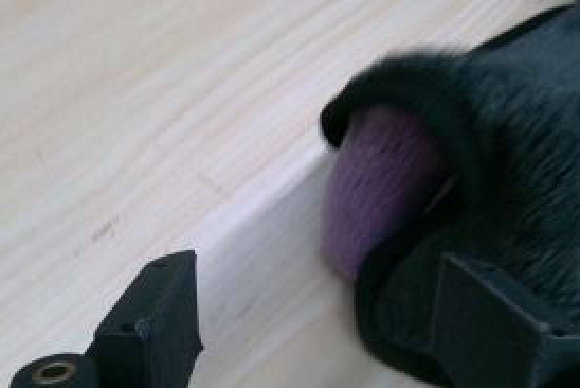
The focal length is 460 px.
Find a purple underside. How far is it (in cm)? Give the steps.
Pixel: (390, 177)
Edges: (322, 231), (424, 129)
Apparent span = √((424 - 322)² + (231 - 129)²) = 144 px
True span ≈ 5.0 cm
Depth = focal length × true span / apparent span = 460 × 5.0 / 144 = 16.0 cm
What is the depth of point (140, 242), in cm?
18.1
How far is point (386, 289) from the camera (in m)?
0.16
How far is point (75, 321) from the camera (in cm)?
16.6
